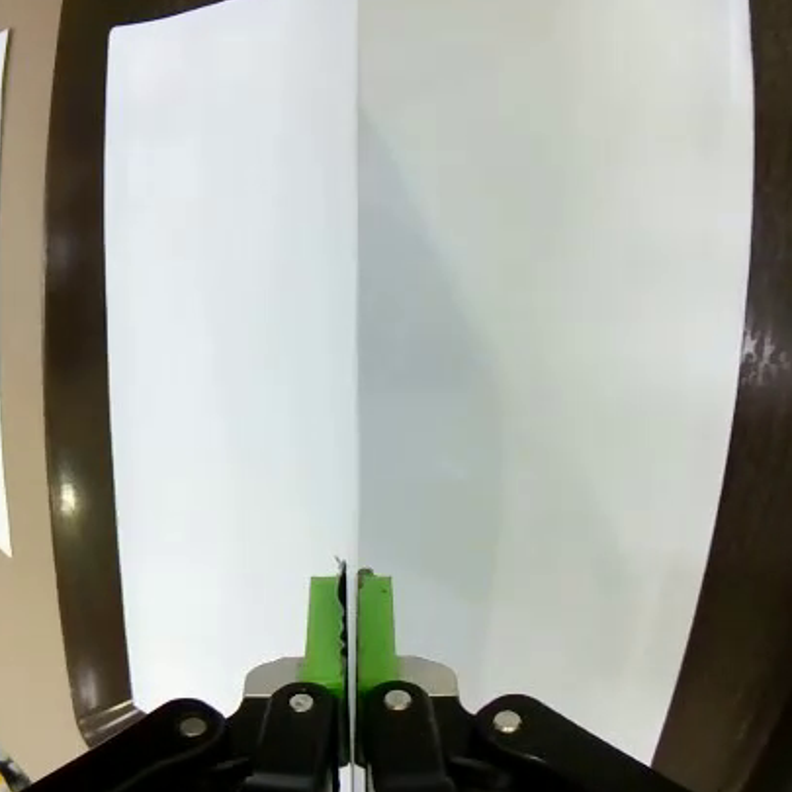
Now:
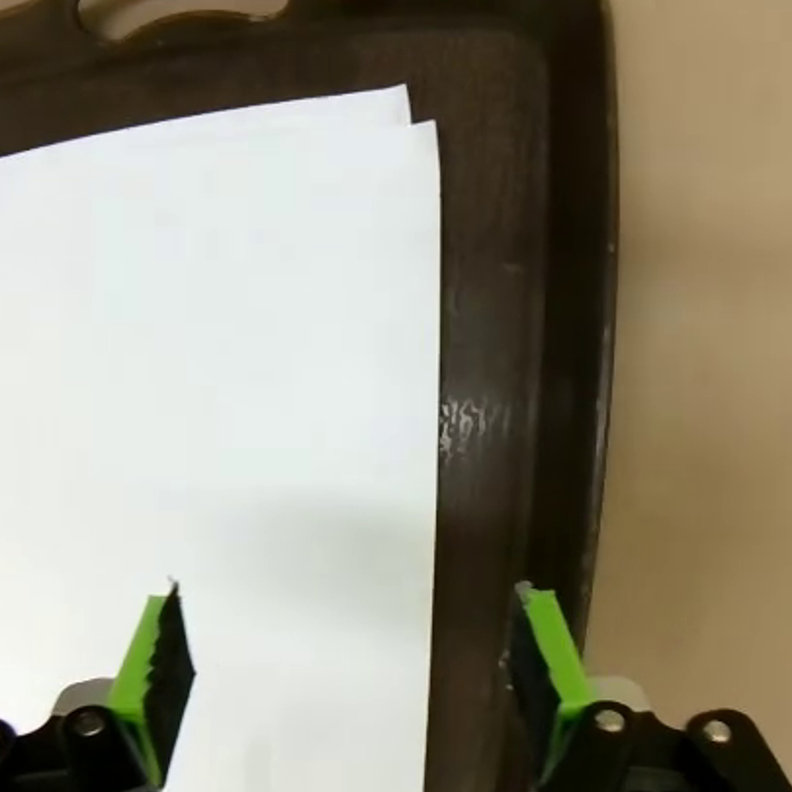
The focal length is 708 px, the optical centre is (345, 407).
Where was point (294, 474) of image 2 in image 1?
[560, 425]
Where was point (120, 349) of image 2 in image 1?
[350, 238]
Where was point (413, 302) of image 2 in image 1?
[744, 214]
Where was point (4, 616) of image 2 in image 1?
[192, 535]
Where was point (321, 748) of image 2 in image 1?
hidden
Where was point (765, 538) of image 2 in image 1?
out of view
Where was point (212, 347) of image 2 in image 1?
[468, 245]
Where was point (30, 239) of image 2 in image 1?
[245, 99]
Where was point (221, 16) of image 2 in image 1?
out of view
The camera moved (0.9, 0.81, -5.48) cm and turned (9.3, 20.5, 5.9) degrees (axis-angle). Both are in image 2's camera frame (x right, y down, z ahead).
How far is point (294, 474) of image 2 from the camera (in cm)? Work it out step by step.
Match in image 1: (560, 425)
Lens distortion: small
Corrected for the turn = (560, 425) rotated by (-9.3, -20.5, -5.9) degrees = (308, 530)
Shift in y = 530 − 474 = 56 px
Pixels from centre = 530 − 407 = 123 px
Depth = (focal length × move down − pixels from centre × move ahead) / shift = (708 × 0.81 − 123 × (-5.48)) / 56 = (573.48 − (-674.04)) / 56 = 1247.52 / 56 = 22.3 cm
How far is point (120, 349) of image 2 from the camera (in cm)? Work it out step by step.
Match in image 1: (350, 238)
Lens distortion: too large to triangulate
Depth ≈ 24.0 cm
